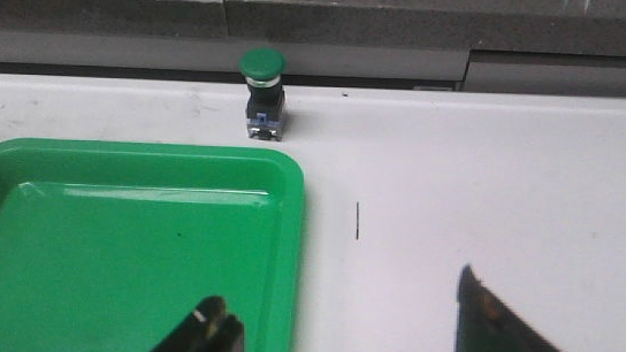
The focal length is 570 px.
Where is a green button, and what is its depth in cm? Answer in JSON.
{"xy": [260, 64], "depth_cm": 46.6}
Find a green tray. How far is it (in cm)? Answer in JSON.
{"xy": [101, 238], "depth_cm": 43.1}
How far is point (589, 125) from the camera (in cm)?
53.5
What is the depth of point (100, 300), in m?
0.40
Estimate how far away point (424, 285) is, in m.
0.41
